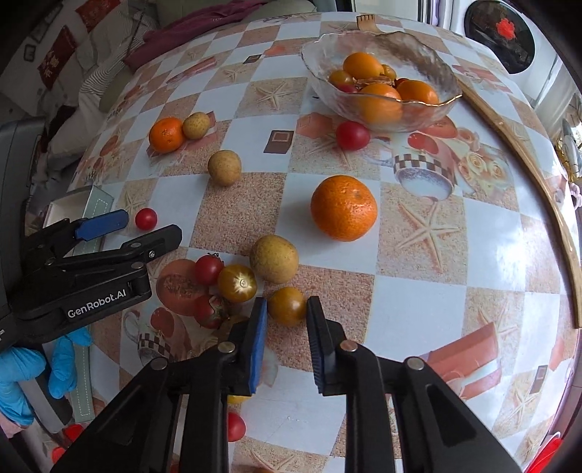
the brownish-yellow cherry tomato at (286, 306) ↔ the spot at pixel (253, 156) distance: 12 cm
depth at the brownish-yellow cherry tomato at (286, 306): 12 cm
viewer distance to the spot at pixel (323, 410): 11 cm
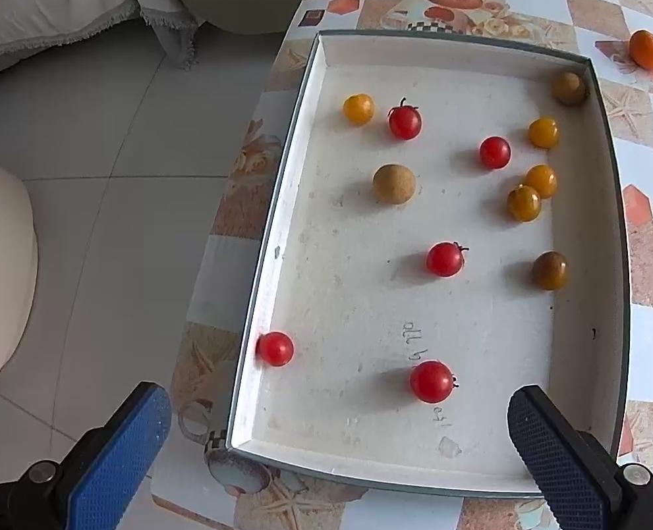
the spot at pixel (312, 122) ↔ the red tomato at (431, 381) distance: 19 cm
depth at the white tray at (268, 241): 23 cm
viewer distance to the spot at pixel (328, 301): 24 cm
